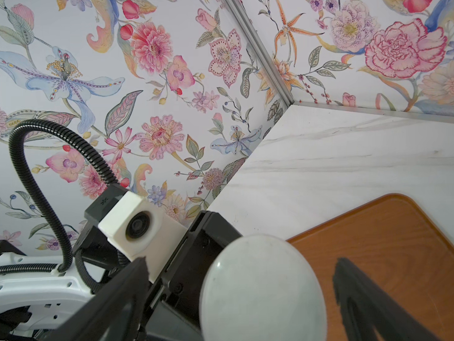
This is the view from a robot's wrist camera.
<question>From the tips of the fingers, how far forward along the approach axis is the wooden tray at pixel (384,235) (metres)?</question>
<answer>0.231 m ahead.</answer>
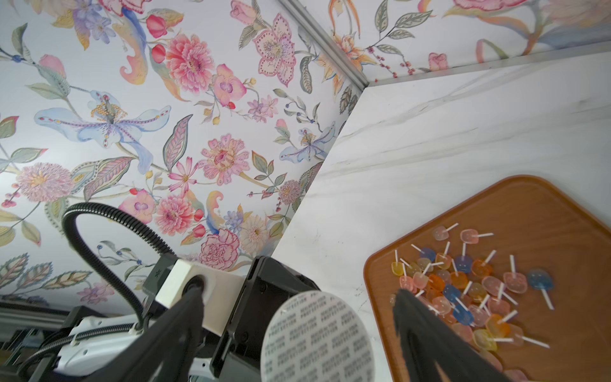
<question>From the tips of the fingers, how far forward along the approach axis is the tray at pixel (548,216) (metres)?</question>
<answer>0.165 m ahead.</answer>
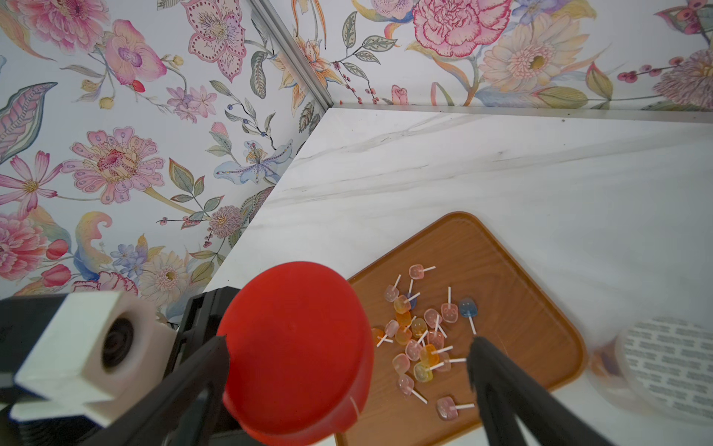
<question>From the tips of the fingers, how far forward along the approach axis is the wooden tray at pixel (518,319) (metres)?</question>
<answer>0.148 m ahead.</answer>
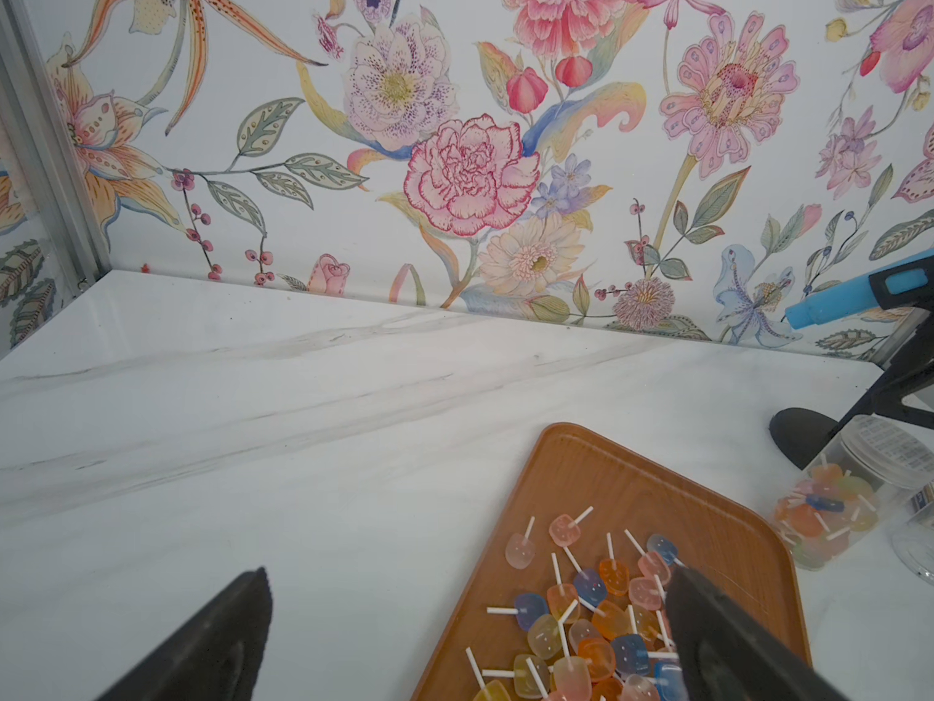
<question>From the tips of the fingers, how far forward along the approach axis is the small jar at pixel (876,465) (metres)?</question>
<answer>0.164 m ahead.</answer>
